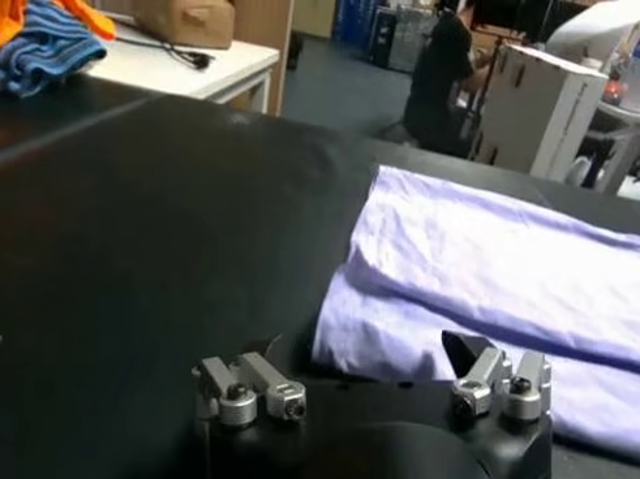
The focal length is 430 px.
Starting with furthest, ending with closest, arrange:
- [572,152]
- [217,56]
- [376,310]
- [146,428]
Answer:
[572,152] > [217,56] > [376,310] > [146,428]

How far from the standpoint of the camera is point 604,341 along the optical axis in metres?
0.279

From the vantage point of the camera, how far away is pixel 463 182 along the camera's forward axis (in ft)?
1.701

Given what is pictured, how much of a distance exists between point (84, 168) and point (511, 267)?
392mm

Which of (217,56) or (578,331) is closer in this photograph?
(578,331)

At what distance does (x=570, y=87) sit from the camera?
116.1 cm

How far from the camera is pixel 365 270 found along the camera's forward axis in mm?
315

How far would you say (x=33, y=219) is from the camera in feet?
1.077

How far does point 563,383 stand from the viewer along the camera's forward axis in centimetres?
25.2

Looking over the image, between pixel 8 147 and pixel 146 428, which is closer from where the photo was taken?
pixel 146 428

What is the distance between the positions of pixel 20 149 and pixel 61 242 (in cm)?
17.6

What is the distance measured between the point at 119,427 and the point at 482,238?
0.317 meters

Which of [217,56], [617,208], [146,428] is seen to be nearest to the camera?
[146,428]

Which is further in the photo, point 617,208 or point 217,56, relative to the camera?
point 217,56

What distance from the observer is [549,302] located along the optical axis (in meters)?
0.314

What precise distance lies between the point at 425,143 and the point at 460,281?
257.1 centimetres

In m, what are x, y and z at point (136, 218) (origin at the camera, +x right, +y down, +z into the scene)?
(-0.145, -0.017, 0.350)

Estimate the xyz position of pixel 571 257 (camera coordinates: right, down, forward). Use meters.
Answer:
(0.235, 0.016, 0.383)

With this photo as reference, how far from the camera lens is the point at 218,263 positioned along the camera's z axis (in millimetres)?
315

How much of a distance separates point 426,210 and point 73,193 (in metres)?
0.313

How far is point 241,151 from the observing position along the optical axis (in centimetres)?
49.9

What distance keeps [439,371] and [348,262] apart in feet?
0.356

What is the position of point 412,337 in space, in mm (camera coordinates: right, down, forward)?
(56, 59, 254)
